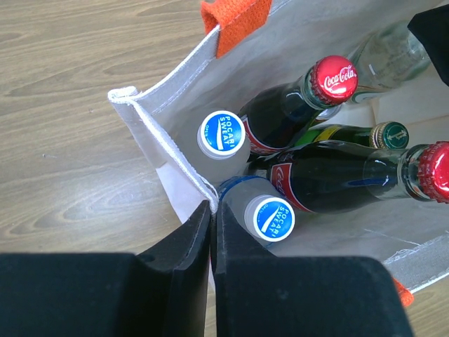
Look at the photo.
Q: Am I right that the red cap at column 334, row 80 is wider than 0.04 meters?
A: No.
Q: how wide the blue cap at column 222, row 129 is in meters? Use a full sentence.
A: The real-world width of the blue cap at column 222, row 129 is close to 0.031 meters.
Q: Please determine how far apart the orange handle at column 239, row 17 and the green bottle at column 389, row 135 are. [meters] Use a full sentence.
A: The distance separating the orange handle at column 239, row 17 and the green bottle at column 389, row 135 is roughly 0.163 meters.
